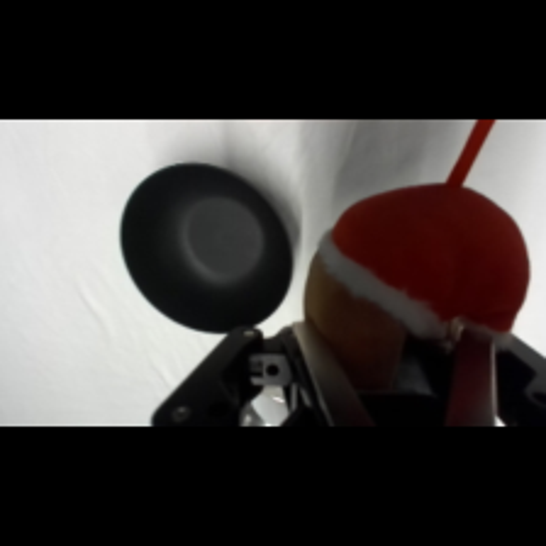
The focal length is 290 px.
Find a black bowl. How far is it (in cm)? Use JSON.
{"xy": [201, 244], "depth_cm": 34.2}
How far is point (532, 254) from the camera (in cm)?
28.5
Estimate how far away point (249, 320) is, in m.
0.315
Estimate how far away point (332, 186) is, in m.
0.297
